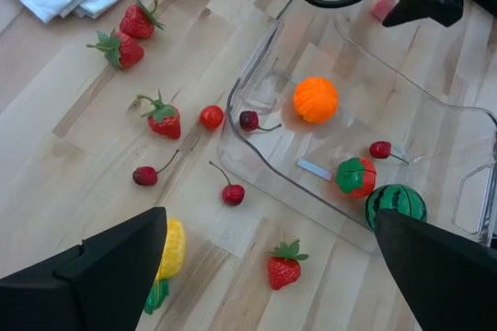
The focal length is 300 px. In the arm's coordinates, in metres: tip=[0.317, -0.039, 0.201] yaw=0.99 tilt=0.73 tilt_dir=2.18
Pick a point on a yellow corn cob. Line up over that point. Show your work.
Yellow corn cob: at (174, 248)
Spot straight below the gripper: (191, 252)
Offset right in the picture ≈ -0.021 m
Offset up in the picture ≈ 0.001 m
Picture right, in the arm's axes = (cos(yaw), sin(yaw)) = (cos(0.99), sin(0.99)) = (0.549, 0.836)
Picture up, in the arm's axes = (-sin(yaw), cos(yaw)) = (-0.836, 0.549)
Move = offset right × picture right + offset up × picture up = -0.021 × (0.549, 0.836) + 0.001 × (-0.836, 0.549) = (-0.012, -0.017) m
Goal = tip + move = (0.317, -0.039) + (-0.012, -0.017) = (0.305, -0.056) m
Length of the move = √((-0.012)² + (-0.017)²) = 0.021 m
Lined up before moving (within 0.02 m)? 0.021 ≥ 0.02, so no
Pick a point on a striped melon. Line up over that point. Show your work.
Striped melon: at (395, 197)
Spot straight below the gripper: (191, 252)
Offset right in the picture ≈ 0.198 m
Offset up in the picture ≈ 0.054 m
Picture right, in the arm's axes = (cos(yaw), sin(yaw)) = (cos(0.99), sin(0.99)) = (0.549, 0.836)
Picture up, in the arm's axes = (-sin(yaw), cos(yaw)) = (-0.836, 0.549)
Move = offset right × picture right + offset up × picture up = 0.198 × (0.549, 0.836) + 0.054 × (-0.836, 0.549) = (0.064, 0.195) m
Goal = tip + move = (0.317, -0.039) + (0.064, 0.195) = (0.381, 0.156) m
Length of the move = √(0.064² + 0.195²) = 0.205 m
Lined up before moving (within 0.02 m)? 0.205 ≥ 0.02, so no
